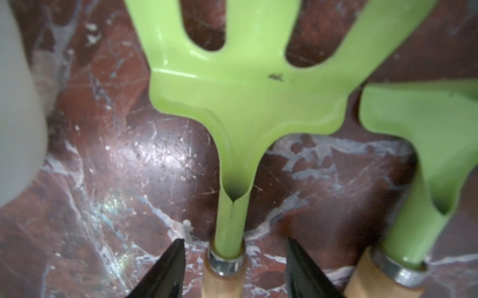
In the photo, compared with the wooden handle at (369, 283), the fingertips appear higher.
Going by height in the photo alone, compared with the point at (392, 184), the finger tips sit lower.
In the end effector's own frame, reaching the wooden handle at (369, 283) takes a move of 0.068 metres to the right, 0.006 metres down and 0.015 metres back.
